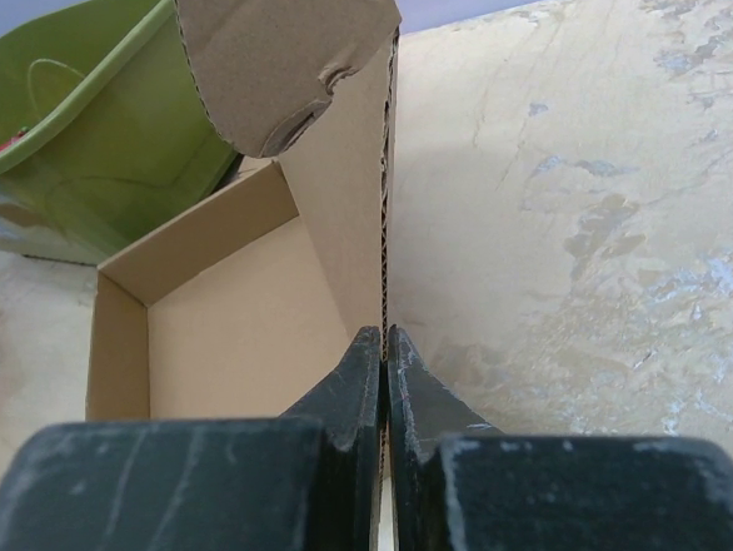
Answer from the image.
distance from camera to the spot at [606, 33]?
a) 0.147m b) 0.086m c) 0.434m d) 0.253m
c
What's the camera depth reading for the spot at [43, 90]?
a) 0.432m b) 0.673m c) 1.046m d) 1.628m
b
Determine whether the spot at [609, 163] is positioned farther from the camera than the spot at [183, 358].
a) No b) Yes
a
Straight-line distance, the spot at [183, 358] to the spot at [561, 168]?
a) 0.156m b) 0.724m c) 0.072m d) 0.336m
d
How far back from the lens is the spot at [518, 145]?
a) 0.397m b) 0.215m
a
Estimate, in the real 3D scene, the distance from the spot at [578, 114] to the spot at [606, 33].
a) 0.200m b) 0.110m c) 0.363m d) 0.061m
b
